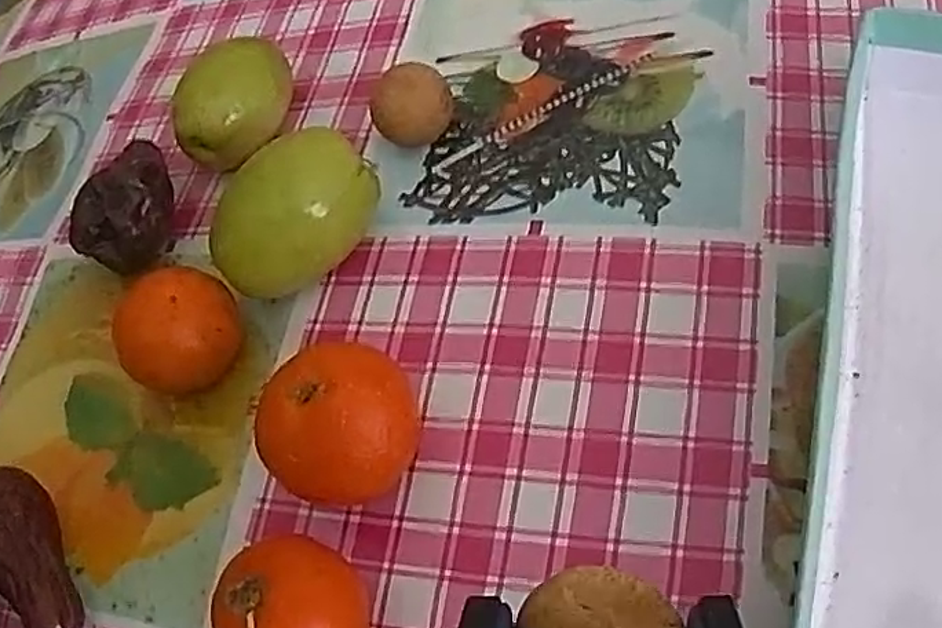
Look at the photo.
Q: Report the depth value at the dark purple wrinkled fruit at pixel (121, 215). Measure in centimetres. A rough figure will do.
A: approx. 22 cm
